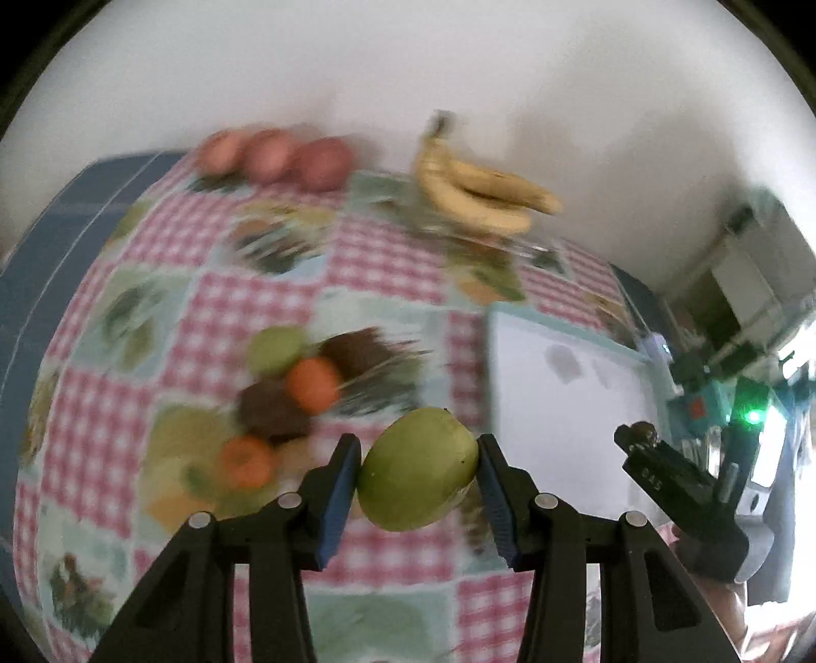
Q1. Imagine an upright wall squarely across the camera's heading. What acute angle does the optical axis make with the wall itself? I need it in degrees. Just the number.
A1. 38

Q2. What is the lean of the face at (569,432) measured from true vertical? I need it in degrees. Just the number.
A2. 89

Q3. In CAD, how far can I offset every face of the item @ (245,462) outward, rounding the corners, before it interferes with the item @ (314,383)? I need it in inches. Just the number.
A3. 1.4

